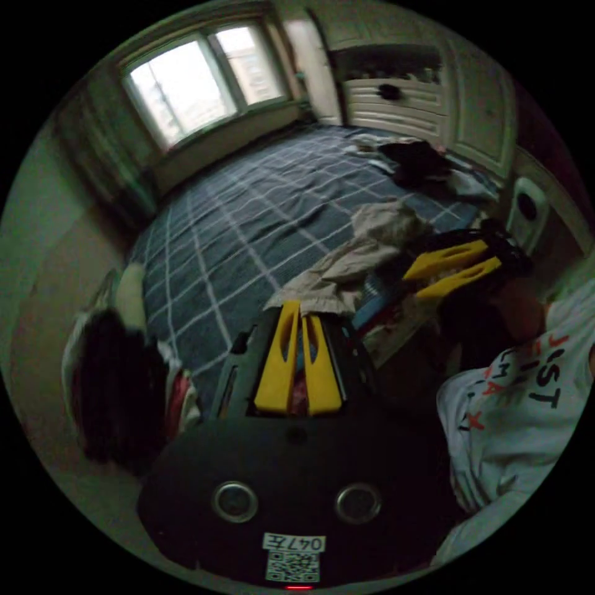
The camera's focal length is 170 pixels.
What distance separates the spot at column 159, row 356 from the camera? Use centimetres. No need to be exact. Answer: Around 41 cm.
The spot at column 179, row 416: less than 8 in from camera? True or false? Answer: False.
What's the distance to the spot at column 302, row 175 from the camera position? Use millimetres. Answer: 912 mm.
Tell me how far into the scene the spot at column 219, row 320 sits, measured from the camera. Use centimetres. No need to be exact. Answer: Roughly 52 cm from the viewpoint.
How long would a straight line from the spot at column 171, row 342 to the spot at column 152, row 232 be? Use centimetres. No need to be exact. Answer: About 123 cm, straight-line.
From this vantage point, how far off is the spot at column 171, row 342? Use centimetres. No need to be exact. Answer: Maybe 52 cm.
